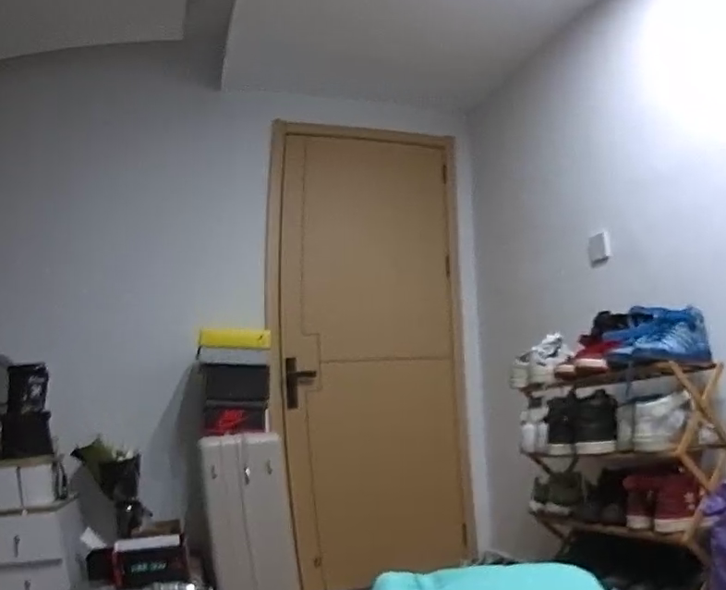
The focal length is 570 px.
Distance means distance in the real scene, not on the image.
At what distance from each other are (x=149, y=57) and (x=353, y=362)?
1.758 meters

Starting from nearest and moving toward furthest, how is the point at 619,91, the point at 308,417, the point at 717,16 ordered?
the point at 717,16 → the point at 619,91 → the point at 308,417

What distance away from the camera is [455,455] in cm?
244.0

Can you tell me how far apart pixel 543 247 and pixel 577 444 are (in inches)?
38.41

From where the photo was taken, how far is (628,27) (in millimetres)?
1686

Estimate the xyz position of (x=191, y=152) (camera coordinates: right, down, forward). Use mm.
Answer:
(-771, -652, 2402)

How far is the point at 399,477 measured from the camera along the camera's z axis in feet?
7.674

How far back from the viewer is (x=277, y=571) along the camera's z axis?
164.8 cm

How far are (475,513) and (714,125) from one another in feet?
6.248

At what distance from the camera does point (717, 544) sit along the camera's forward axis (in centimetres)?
95.1

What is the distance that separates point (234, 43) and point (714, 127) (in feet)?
5.859

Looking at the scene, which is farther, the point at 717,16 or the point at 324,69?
the point at 324,69

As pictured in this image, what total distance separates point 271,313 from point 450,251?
0.897 metres

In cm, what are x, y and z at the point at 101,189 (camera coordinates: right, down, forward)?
(-112.5, -50.3, 223.5)

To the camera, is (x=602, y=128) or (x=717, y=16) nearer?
(x=717, y=16)

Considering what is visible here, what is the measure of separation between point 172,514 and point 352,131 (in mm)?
1830

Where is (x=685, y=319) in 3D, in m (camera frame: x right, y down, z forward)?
(0.774, 0.031, 1.234)

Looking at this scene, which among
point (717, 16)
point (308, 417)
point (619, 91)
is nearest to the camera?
point (717, 16)

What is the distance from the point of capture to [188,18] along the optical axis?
2.197 m

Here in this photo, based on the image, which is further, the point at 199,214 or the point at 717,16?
the point at 199,214

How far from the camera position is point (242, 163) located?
97.15 inches

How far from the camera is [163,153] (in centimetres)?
235.8

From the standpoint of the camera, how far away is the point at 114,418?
6.710 feet
